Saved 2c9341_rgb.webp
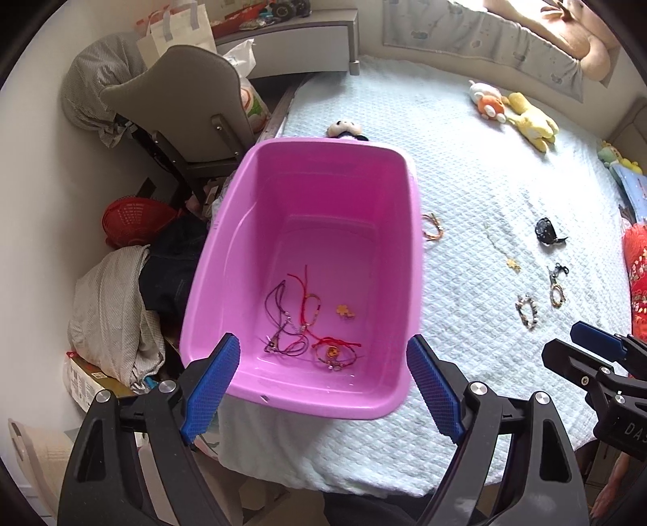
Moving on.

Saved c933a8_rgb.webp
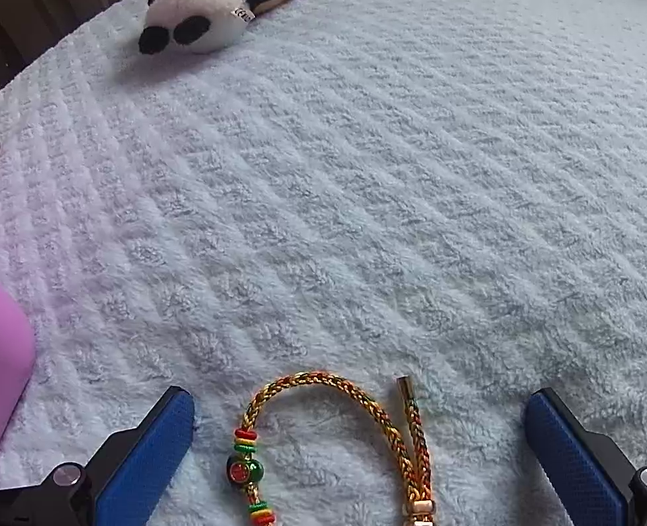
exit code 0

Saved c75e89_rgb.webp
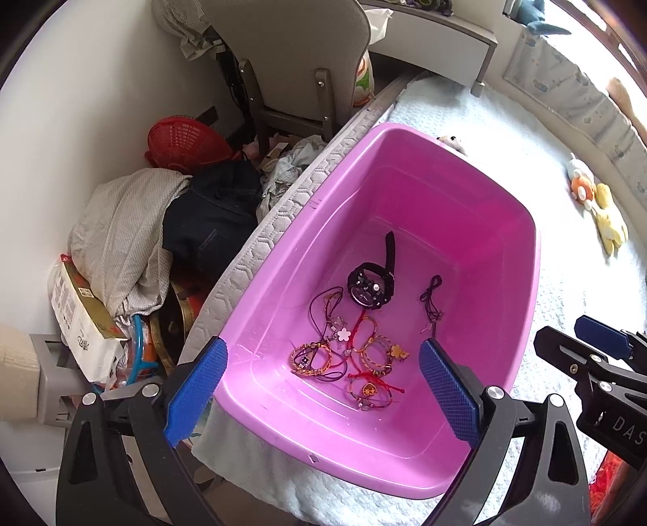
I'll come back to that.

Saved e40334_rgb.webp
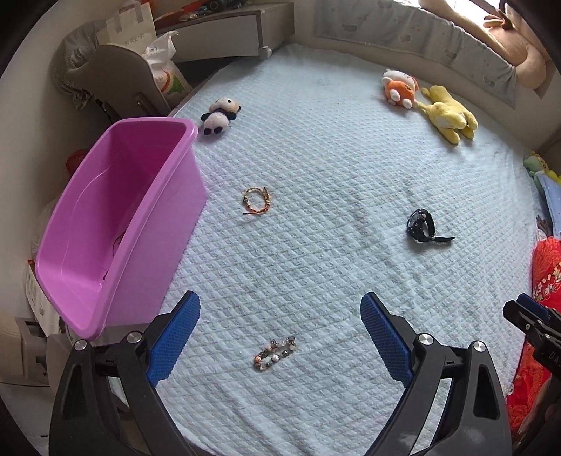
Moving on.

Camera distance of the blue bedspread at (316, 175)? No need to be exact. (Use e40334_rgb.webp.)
45 cm
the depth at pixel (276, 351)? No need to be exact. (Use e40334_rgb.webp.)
32 cm
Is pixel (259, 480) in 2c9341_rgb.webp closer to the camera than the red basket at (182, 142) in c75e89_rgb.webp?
yes
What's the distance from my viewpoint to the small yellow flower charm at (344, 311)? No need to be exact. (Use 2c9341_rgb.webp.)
43 cm
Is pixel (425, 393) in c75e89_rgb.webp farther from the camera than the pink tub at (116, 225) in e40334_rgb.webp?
no
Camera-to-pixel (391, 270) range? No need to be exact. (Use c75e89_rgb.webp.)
39 cm
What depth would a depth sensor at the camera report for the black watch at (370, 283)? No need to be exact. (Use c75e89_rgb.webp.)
33 cm
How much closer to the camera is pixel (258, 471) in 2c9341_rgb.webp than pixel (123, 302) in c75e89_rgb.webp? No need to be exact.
23 cm
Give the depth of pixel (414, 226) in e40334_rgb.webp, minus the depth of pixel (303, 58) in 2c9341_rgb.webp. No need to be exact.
-22 cm
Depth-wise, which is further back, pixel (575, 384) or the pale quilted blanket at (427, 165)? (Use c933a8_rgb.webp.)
the pale quilted blanket at (427, 165)
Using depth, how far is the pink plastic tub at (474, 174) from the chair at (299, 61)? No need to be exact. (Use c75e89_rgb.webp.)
51 cm
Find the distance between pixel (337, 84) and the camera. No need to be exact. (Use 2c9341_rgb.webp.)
70 cm
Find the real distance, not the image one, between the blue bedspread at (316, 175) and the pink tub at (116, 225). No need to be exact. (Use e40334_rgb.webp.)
48 cm
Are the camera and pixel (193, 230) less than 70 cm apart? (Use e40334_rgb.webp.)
yes
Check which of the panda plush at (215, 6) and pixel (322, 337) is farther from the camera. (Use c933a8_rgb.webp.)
the panda plush at (215, 6)
